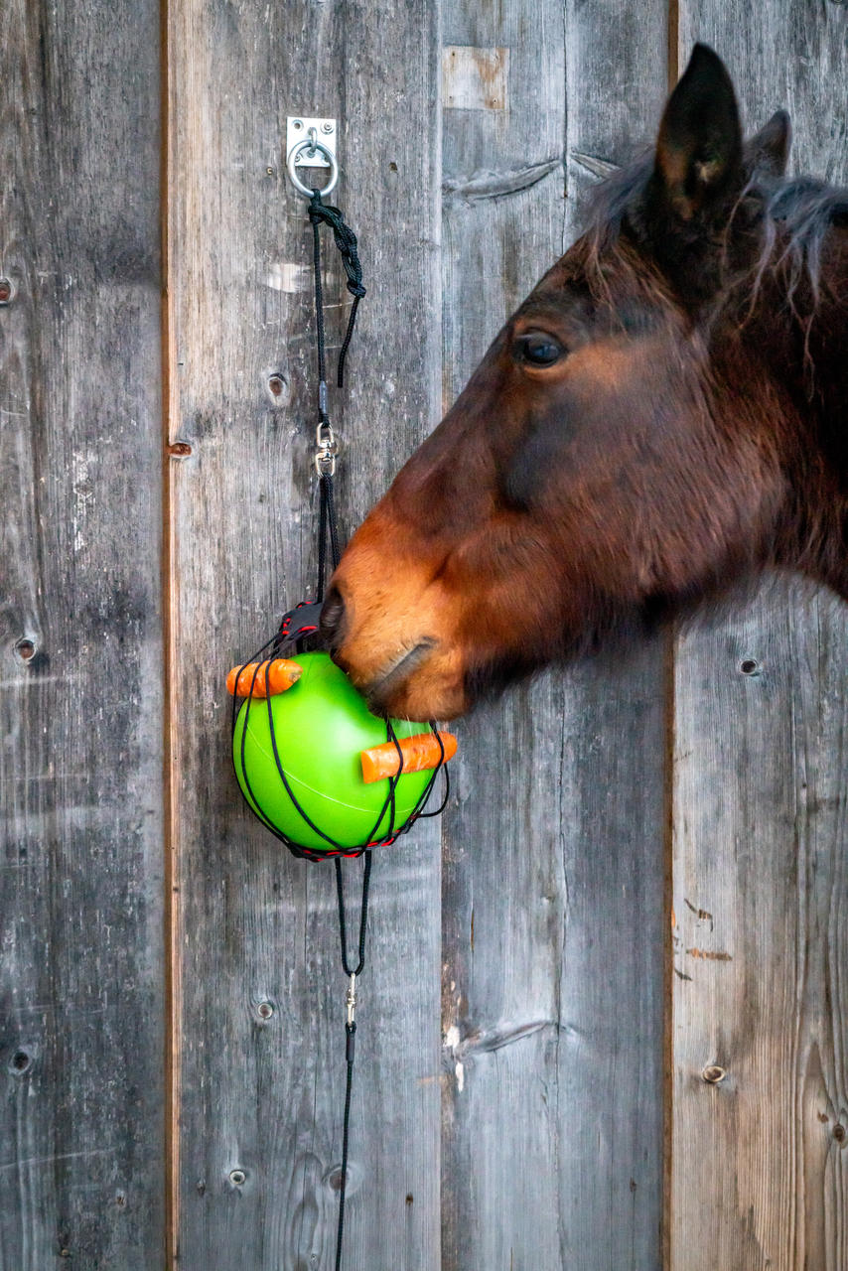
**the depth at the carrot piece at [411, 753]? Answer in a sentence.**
It's roughly 1.25 meters from the lens.

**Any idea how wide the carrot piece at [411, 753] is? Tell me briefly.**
Approximately 0.04 meters.

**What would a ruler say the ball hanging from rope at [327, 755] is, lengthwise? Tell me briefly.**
0.22 meters or so.

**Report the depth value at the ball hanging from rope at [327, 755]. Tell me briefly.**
Somewhere near 1.23 meters.

